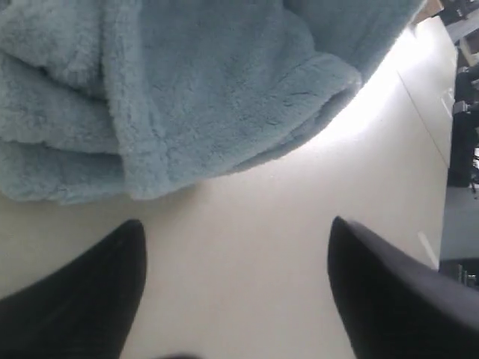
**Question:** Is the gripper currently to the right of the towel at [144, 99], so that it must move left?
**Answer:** yes

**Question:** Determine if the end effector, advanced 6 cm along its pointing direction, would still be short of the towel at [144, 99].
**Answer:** no

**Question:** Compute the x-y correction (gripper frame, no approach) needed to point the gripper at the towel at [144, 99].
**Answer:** left by 3.9 cm and up by 4.4 cm

